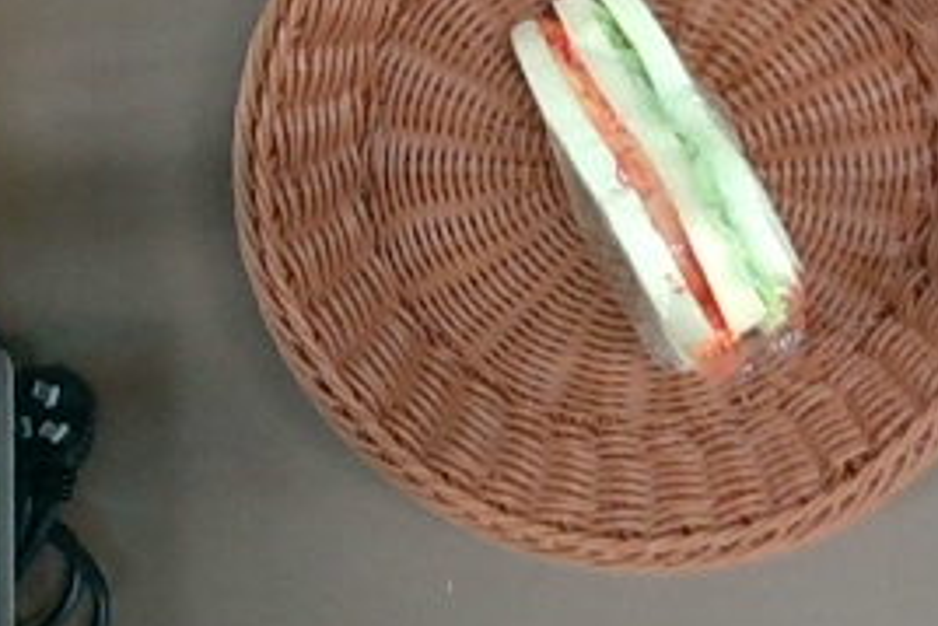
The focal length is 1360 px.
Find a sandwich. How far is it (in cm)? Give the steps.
Location: (659, 169)
Edges: (583, 216), (736, 139)
Span in the image = sqrt((736 - 583)^2 + (216 - 139)^2) = 171 px
Actual span ≈ 5.8 cm
Depth = focal length * actual span / span in the image = 1360 * 5.8 / 171 = 46.1 cm
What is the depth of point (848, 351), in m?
0.53
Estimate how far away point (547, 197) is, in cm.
52.3
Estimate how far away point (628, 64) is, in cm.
47.1
